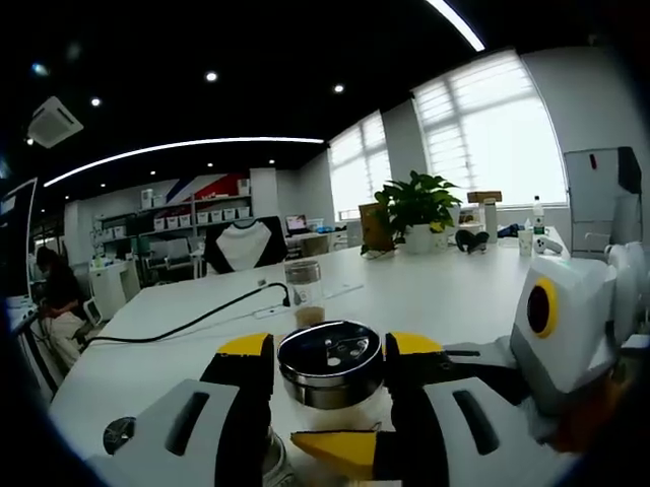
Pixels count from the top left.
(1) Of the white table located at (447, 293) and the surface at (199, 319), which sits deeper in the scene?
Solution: It would be the white table located at (447, 293).
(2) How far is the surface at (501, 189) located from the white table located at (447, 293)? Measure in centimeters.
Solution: Around 208.4 centimeters.
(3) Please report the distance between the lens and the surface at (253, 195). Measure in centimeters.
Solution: About 491.0 centimeters.
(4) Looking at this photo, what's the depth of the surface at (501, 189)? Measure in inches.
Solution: 65.8 inches, roughly.
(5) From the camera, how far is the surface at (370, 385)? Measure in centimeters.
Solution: Roughly 8.1 centimeters.
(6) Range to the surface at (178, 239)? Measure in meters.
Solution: I'd say 3.570 meters.
